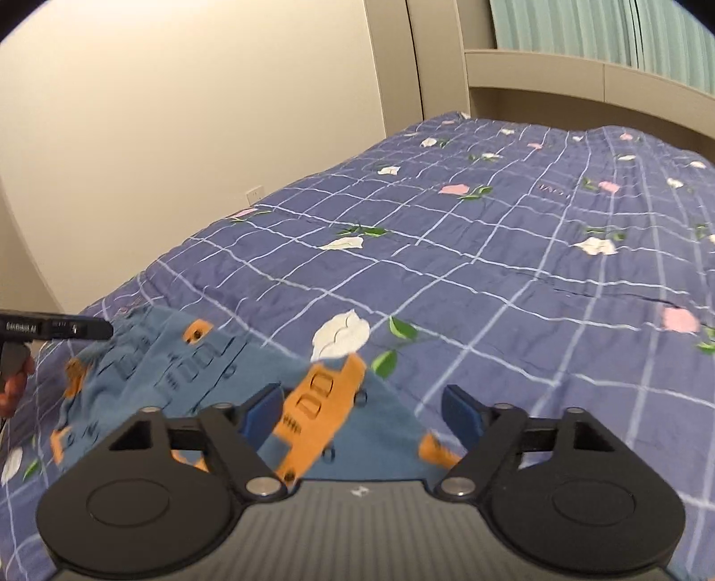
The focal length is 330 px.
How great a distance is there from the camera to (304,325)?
274 mm

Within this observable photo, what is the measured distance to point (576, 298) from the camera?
0.819ft

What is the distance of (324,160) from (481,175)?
127.2cm

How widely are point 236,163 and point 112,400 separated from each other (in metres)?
1.286

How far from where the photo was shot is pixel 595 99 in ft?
3.253

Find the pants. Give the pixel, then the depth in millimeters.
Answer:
(339,424), 194 millimeters

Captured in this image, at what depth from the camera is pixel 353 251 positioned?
1.177 ft

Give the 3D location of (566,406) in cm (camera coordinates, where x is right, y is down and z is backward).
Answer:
(12.7, 6.0, -17.2)

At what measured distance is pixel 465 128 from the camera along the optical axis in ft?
2.850

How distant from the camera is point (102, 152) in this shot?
0.806 meters

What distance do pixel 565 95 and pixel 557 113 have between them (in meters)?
0.117

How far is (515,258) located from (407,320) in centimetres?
14.6

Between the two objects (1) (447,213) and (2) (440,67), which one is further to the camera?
(2) (440,67)

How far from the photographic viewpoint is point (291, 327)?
0.275 metres

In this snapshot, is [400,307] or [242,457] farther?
[400,307]

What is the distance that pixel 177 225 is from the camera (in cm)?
115.4

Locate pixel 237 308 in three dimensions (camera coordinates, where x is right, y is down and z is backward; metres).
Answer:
(-0.123, -0.002, -0.314)
